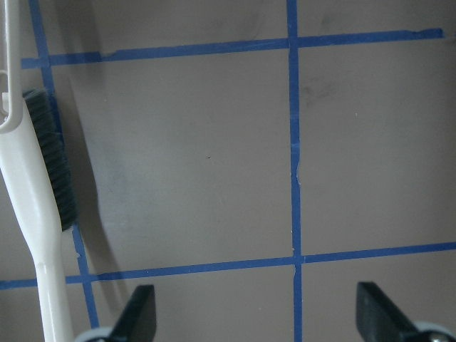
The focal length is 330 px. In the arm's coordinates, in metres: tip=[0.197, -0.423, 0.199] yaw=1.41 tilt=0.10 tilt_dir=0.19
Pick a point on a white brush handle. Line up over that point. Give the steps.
White brush handle: at (23, 167)
Going straight down, the gripper lands at: (234, 190)
Error right in the picture: about -0.191 m
Error up in the picture: about 0.040 m
Picture right, in the arm's axes = (cos(yaw), sin(yaw)) = (cos(1.41), sin(1.41)) = (0.160, 0.987)
Picture up, in the arm's axes = (-sin(yaw), cos(yaw)) = (-0.987, 0.160)
Move = error right * picture right + error up * picture up = -0.191 * (0.160, 0.987) + 0.040 * (-0.987, 0.160) = (-0.070, -0.182) m
New position = tip + move = (0.197, -0.423) + (-0.070, -0.182) = (0.127, -0.605) m
Length of the move = sqrt((-0.070)^2 + (-0.182)^2) = 0.195 m
Lined up before the move (within 0.02 m)? 0.195 >= 0.02, so no
